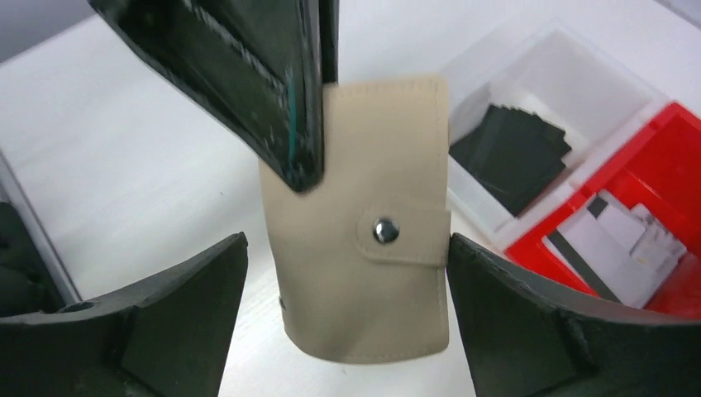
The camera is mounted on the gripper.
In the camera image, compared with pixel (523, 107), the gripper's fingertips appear lower.
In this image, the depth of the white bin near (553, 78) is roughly 355 mm.
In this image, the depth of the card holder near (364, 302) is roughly 136 mm.
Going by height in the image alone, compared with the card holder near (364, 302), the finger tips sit higher.
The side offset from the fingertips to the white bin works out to 206 mm right.
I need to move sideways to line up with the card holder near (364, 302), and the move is 7 mm right.
